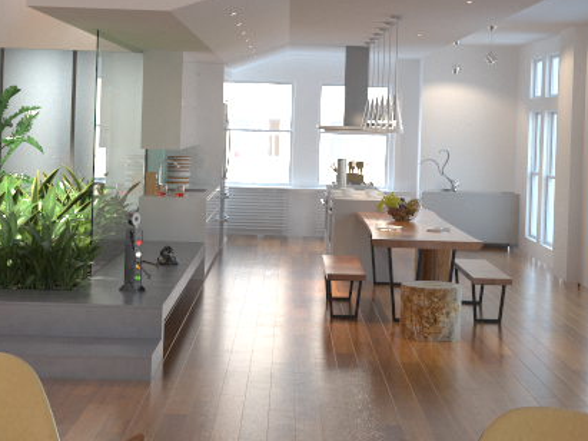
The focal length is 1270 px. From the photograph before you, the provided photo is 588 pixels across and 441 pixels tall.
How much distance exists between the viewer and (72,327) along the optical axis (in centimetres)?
843

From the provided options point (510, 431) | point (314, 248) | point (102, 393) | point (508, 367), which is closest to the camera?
point (510, 431)

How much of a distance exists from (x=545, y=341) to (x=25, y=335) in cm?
389

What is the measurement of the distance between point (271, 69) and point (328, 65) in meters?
0.80

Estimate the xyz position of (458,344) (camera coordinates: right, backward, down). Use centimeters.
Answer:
(122, -945, 91)

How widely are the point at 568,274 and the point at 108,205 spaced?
5326 mm

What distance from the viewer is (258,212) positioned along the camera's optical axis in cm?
1782

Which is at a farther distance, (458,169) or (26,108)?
(458,169)

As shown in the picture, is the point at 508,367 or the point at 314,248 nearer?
the point at 508,367

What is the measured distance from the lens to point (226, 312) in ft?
34.9

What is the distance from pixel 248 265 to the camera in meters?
14.1

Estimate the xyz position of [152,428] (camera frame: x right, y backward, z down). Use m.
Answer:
(-0.73, -6.67, 1.07)

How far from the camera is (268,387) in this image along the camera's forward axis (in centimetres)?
777

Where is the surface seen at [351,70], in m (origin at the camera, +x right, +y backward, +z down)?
(0.68, -15.04, -1.78)

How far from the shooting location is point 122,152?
37.2 feet

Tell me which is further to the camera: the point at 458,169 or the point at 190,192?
the point at 458,169

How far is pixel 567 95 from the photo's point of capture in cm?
1352

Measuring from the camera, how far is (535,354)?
913 centimetres

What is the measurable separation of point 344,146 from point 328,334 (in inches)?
329

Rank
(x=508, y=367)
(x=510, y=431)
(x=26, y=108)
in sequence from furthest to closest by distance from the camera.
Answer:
1. (x=26, y=108)
2. (x=508, y=367)
3. (x=510, y=431)

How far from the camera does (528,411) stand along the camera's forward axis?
404cm

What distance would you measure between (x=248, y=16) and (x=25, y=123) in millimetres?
3644

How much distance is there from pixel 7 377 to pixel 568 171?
964 cm
